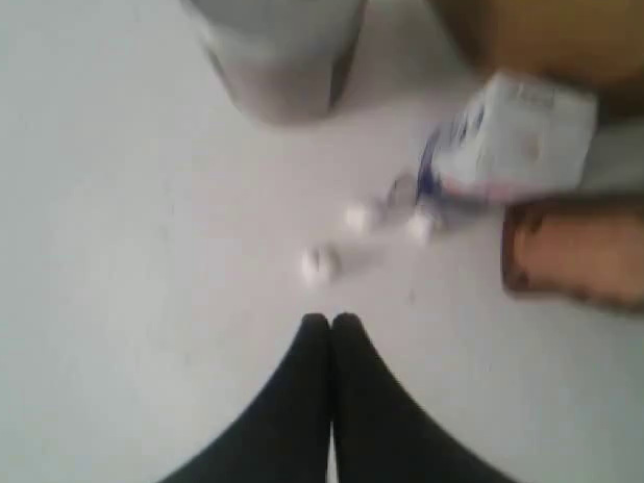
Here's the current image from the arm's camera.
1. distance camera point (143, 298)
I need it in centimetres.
30 centimetres
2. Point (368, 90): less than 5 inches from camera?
no
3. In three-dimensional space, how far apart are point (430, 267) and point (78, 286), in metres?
0.20 metres
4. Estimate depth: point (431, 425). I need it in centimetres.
8 centimetres
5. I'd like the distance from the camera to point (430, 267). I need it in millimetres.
300 millimetres
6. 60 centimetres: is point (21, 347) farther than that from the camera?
no
